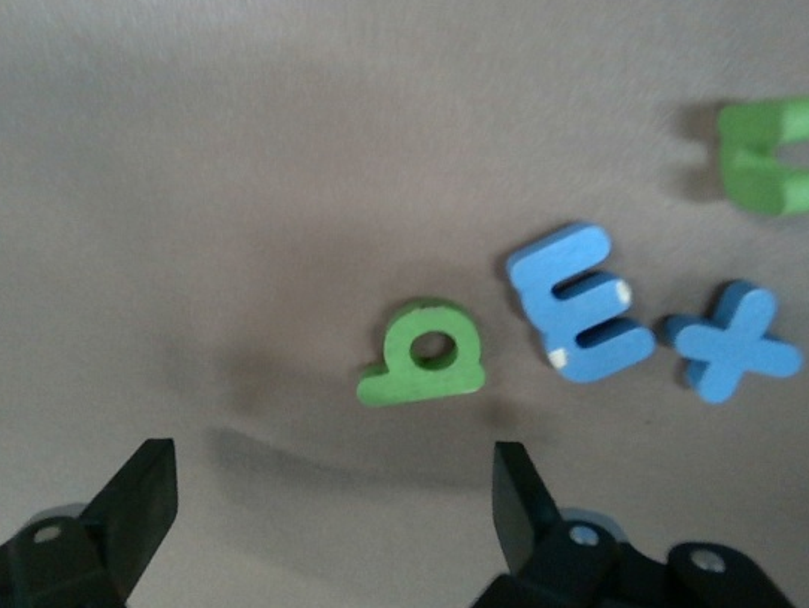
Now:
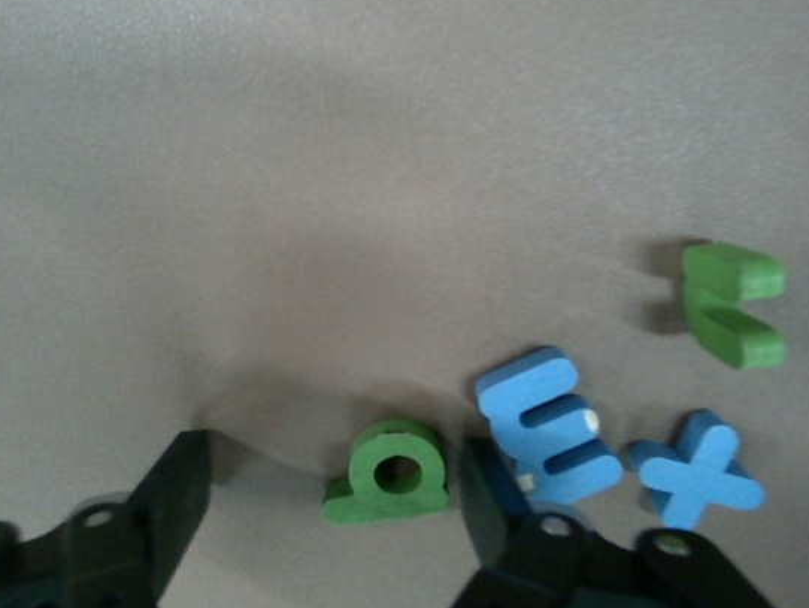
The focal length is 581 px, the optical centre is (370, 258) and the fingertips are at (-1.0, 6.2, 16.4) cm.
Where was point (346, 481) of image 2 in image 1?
[381, 360]
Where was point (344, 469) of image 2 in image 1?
[379, 350]
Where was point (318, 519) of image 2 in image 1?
[352, 405]
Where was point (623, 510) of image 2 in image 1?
[656, 387]
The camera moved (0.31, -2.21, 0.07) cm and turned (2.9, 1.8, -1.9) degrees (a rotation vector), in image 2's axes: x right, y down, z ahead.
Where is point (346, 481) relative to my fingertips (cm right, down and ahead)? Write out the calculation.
Match in image 1: (381, 360)
Lens distortion: small
With the camera's turn undone = (381, 360) rotated by (-2.9, -1.8, 1.9) degrees = (359, 391)
Disparity in y = 391 - 481 = -90 px
Pixels from centre = 391 - 258 = 133 px
Depth = (focal length * move down - pixels from centre * move ahead) / disparity = (581 * (-2.21) - 133 * 0.07) / (-90) = (-1284.01 - 9.31) / (-90) = -1293.32 / (-90) = 14.4 cm
Right of the camera = (x - centre x) * depth / focal length = (346 - 370) * 14.4 / 581 = -0.6 cm
Down from the camera = (y - centre y) * depth / focal length = (481 - 258) * 14.4 / 581 = 5.5 cm
Offset = (right, down, depth) - fingertips = (-0.6, 5.5, 14.4) - (-1.0, 6.2, 16.4) = (0.4, -0.7, -2.0) cm
If I closed now, would that point be between the fingertips? yes
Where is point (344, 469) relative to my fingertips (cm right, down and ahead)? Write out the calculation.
Match in image 1: (379, 350)
Lens distortion: small
With the camera's turn undone = (379, 350) rotated by (-2.9, -1.8, 1.9) degrees = (357, 380)
Disparity in y = 380 - 469 = -89 px
Pixels from centre = 380 - 258 = 122 px
Depth = (focal length * move down - pixels from centre * move ahead) / disparity = (581 * (-2.21) - 122 * 0.07) / (-89) = (-1284.01 - 8.54) / (-89) = -1292.55 / (-89) = 14.5 cm
Right of the camera = (x - centre x) * depth / focal length = (344 - 370) * 14.5 / 581 = -0.6 cm
Down from the camera = (y - centre y) * depth / focal length = (469 - 258) * 14.5 / 581 = 5.3 cm
Offset = (right, down, depth) - fingertips = (-0.6, 5.3, 14.5) - (-1.0, 6.2, 16.4) = (0.4, -0.9, -1.9) cm
If I closed now, would that point be between the fingertips? maybe
